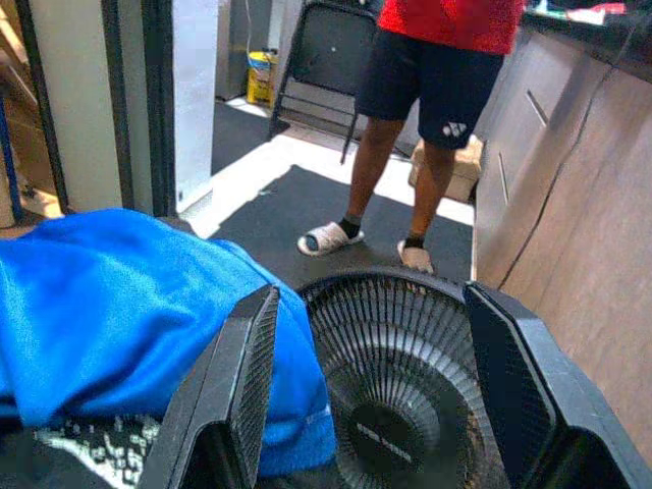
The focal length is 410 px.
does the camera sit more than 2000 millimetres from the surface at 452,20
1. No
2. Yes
1
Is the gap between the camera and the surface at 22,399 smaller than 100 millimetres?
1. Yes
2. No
2
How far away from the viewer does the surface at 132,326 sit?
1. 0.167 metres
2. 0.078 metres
1
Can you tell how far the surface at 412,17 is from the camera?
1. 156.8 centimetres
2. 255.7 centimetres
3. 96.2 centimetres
3
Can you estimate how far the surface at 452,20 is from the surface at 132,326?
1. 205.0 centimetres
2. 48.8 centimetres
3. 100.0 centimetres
3
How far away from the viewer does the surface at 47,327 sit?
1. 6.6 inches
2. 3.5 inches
1
